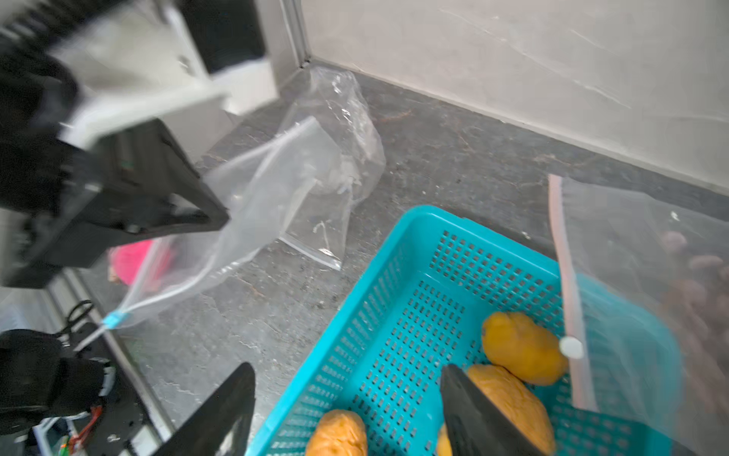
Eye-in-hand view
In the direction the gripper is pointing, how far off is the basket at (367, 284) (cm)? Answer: The basket at (367, 284) is 16.1 cm ahead.
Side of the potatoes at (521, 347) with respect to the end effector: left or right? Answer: I'd say right.
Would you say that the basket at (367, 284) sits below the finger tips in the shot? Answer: No.
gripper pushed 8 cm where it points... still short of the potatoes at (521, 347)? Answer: Yes
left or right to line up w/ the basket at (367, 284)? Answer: right
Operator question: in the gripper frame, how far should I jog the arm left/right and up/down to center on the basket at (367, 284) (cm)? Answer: The in-plane displacement from the gripper axis to the basket at (367, 284) amounts to 1.5 cm to the right and 8.7 cm down.
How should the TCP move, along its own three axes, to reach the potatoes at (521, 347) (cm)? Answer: You'd move 17.7 cm to the right, 13.6 cm down and 12.6 cm forward.
